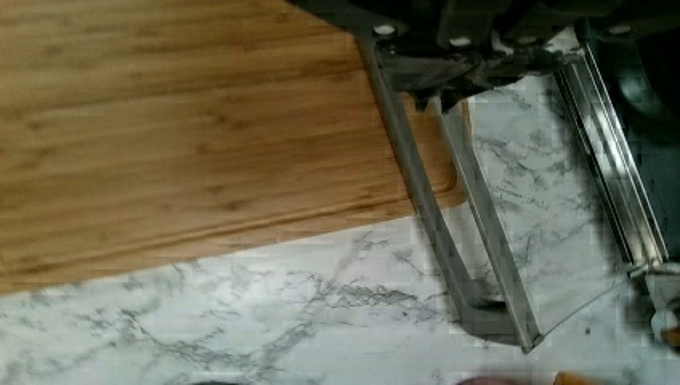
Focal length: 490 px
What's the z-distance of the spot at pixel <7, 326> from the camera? ~14.5 in
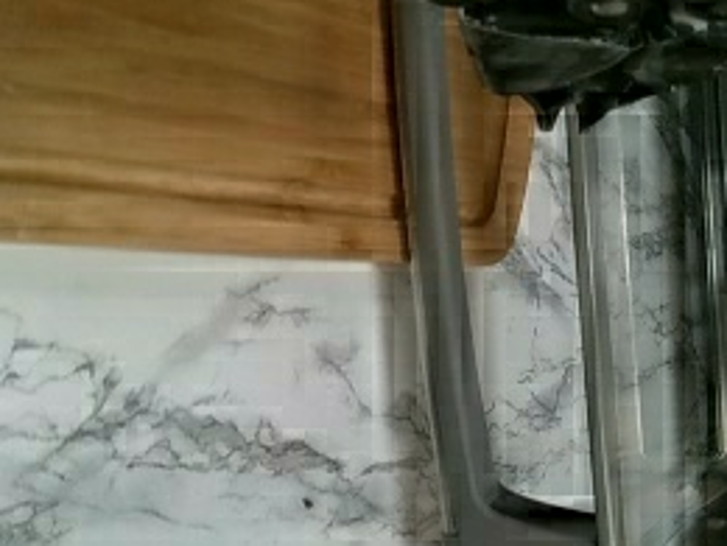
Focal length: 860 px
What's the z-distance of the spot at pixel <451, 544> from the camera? ~11.4 in
